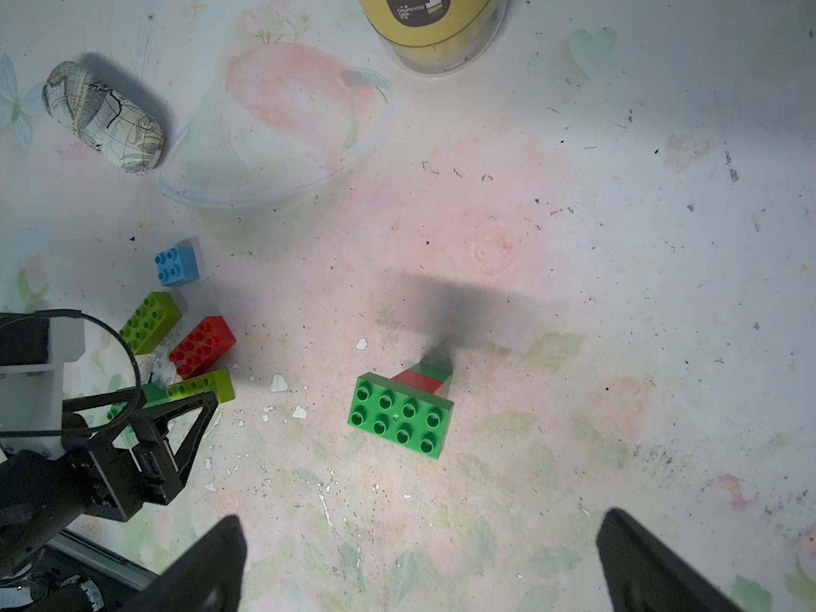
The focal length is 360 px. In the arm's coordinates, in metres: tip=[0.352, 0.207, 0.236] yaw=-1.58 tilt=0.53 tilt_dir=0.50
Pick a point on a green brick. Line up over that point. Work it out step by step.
Green brick: at (393, 410)
Where the gripper would land: (488, 380)
Gap right in the picture ≈ -0.050 m
Gap up in the picture ≈ -0.005 m
Picture right, in the arm's axes = (cos(yaw), sin(yaw)) = (cos(-1.58), sin(-1.58)) = (-0.009, -1.000)
Picture up, in the arm's axes = (-sin(yaw), cos(yaw)) = (1.000, -0.009)
Move = gap right · picture right + gap up · picture up = -0.050 · (-0.009, -1.000) + (-0.005) · (1.000, -0.009) = (-0.005, 0.050) m
Goal = tip + move = (0.352, 0.207) + (-0.005, 0.050) = (0.347, 0.257) m
Length of the move = √((-0.005)² + 0.050²) = 0.050 m
Already lined up (within 0.02 m)? 0.050 ≥ 0.02, so no
